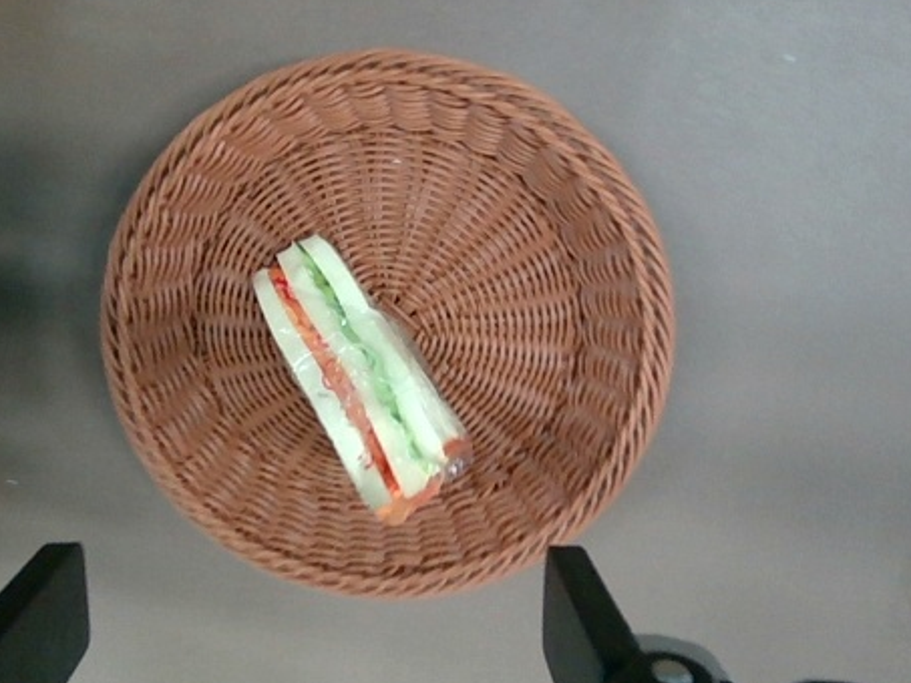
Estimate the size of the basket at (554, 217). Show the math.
True size ≈ 29.2 cm
Opposite edges: (189, 124), (588, 523)
Apparent size = √((588 - 189)² + (523 - 124)²) = 564 px
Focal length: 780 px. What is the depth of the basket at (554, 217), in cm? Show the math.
Depth = focal length × true size / apparent size = 780 × 29.2 / 564 = 40.4 cm
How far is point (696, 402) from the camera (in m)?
0.455
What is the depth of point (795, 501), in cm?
46.9
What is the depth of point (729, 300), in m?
0.439
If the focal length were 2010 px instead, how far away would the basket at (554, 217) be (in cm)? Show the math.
Depth = focal length × true size / apparent size = 2010 × 29.2 / 564 = 104.1 cm
